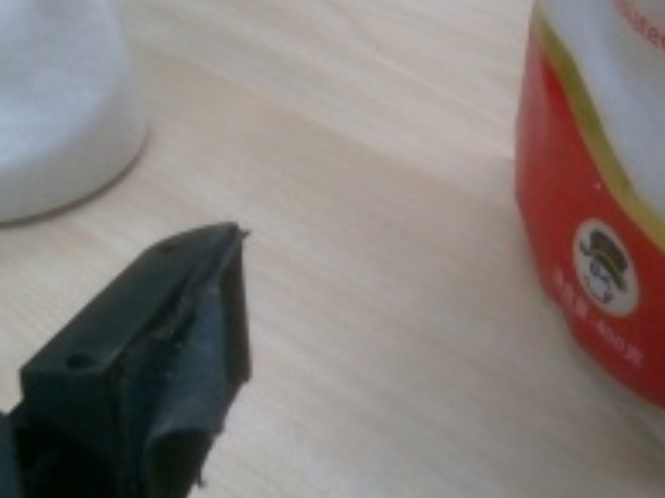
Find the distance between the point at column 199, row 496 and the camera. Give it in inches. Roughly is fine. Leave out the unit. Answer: 7
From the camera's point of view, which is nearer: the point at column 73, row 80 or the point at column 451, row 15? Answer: point at column 73, row 80
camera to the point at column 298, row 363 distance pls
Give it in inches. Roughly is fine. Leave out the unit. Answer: 8
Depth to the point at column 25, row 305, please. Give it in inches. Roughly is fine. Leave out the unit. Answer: 8
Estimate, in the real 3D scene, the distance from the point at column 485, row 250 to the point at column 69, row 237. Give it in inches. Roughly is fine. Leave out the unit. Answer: 5
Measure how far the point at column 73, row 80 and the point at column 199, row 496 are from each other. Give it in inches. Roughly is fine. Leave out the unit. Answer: 5
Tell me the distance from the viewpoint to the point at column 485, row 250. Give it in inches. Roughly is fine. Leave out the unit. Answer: 8
